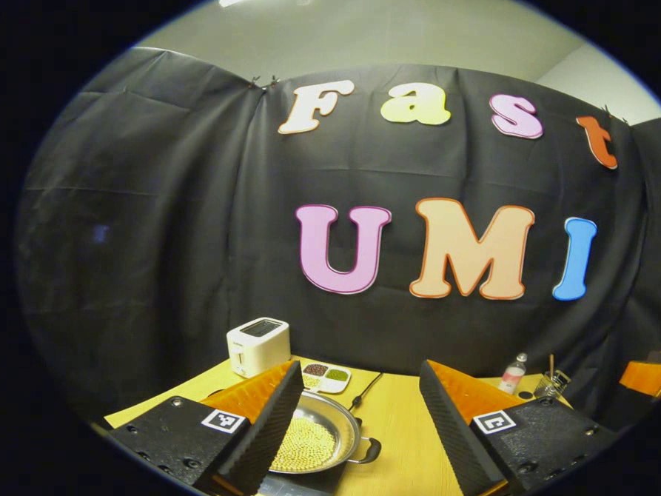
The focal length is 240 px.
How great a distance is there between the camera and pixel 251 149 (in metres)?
0.854

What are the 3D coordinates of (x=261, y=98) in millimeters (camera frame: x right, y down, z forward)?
(-356, -802, 874)

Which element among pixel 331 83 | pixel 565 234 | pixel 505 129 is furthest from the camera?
pixel 331 83

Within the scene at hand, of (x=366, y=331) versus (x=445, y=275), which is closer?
(x=445, y=275)

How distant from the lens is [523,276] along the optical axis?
1.554 ft

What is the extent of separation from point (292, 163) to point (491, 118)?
698 millimetres

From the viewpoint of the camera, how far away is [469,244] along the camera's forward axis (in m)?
0.536

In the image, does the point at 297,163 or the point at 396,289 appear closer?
the point at 396,289

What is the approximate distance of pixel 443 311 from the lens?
0.569 metres

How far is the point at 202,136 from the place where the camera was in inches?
28.29

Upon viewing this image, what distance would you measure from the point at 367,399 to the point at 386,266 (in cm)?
42.6

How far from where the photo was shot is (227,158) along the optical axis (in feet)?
2.716

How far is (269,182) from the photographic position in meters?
0.821

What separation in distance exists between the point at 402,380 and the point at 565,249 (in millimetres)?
669

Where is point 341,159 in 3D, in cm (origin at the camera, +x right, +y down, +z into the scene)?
(2.8, -32.1, 70.7)

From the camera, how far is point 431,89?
589 mm

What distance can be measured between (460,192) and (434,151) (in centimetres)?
16.5
